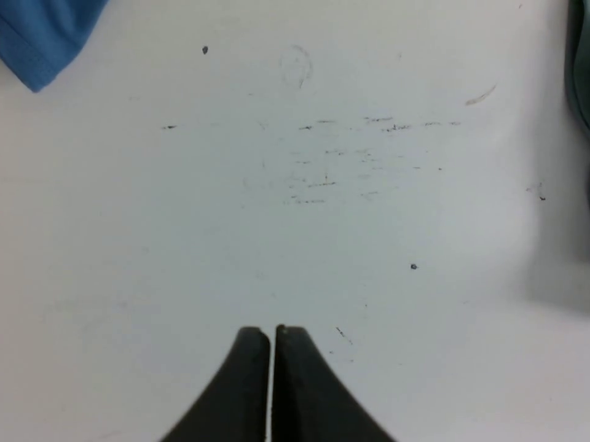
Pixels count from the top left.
**Where along the depth axis is the point at (545, 258), counting from the camera, in cm?**
37

**Tell me if the point at (258, 194) is nearer to the camera than 46 cm. Reply YES or NO.**
YES

**In terms of distance from the camera, does the point at (36, 172) exceed the point at (321, 146)? Reply YES or NO.**
NO

**please estimate depth for the point at (416, 243)
I need it in cm.**
35

**For this image, determine the depth of the point at (514, 81). I need it in cm.**
37

